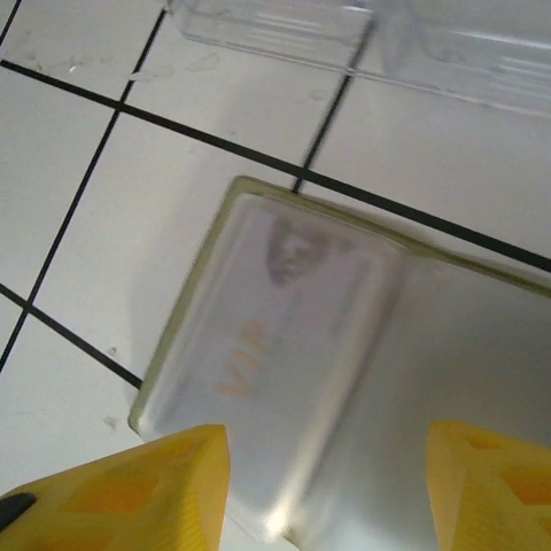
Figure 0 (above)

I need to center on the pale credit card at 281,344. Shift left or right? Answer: left
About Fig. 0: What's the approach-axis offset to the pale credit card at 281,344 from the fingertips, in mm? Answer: 57
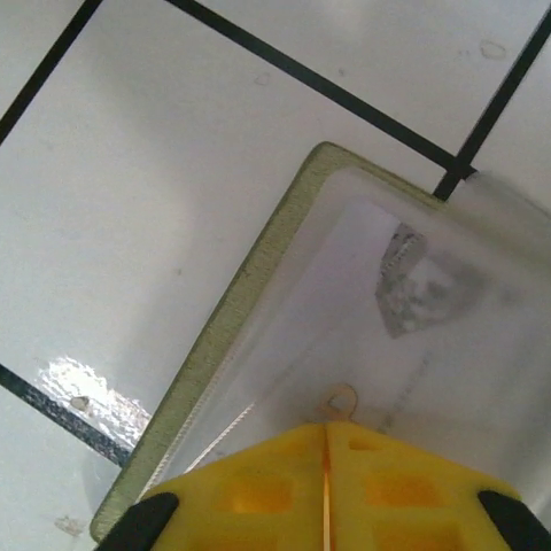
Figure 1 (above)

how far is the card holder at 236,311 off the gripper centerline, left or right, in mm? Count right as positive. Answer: -20
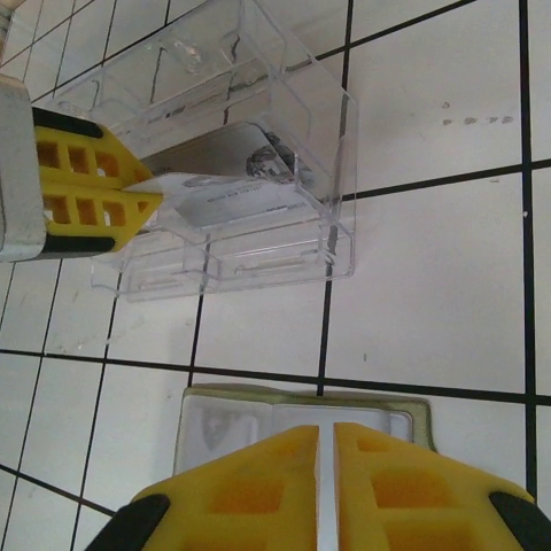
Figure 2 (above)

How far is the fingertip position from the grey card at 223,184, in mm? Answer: 157
